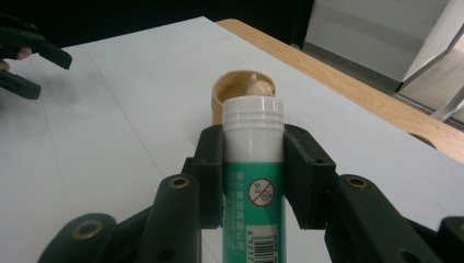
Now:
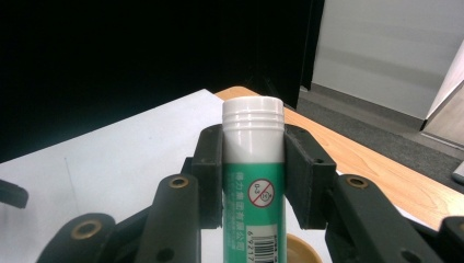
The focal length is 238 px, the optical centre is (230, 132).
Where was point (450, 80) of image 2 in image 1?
[430, 47]
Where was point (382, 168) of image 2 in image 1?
[336, 79]
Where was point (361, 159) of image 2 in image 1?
[323, 73]
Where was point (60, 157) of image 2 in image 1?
[84, 54]
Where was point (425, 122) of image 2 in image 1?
[401, 84]
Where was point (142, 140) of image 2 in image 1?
[151, 48]
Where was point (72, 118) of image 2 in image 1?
[79, 40]
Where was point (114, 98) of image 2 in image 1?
[117, 26]
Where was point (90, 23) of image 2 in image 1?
out of view
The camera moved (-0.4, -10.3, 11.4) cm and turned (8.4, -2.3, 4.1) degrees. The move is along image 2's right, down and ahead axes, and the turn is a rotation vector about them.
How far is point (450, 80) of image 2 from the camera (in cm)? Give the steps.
Same point in image 1: (430, 47)
Lens distortion: small
With the camera's turn undone = (430, 47) rotated by (-8.4, 2.3, -4.1) degrees = (432, 68)
Shift in x = 432 − 450 = -18 px
Pixels from centre = 432 − 230 = 202 px
Depth = (focal length × move right − pixels from centre × move ahead) ÷ shift = (238 × (-0.4) − 202 × 11.4) ÷ (-18) = (-95.2 − 2302.8) ÷ (-18) = -2398 ÷ (-18) = 133.2 cm
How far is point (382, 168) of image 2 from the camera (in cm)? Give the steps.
Same point in image 1: (336, 79)
Lens distortion: small
With the camera's turn undone = (336, 79) rotated by (-8.4, 2.3, -4.1) degrees = (342, 106)
Shift in y = 106 − 168 = -62 px
Pixels from centre = 106 − 132 = -26 px
Depth = (focal length × move down − pixels from centre × move ahead) ÷ shift = (238 × (-10.3) − (-26) × 11.4) ÷ (-62) = (-2451.4 − (-296.4)) ÷ (-62) = -2155 ÷ (-62) = 34.8 cm
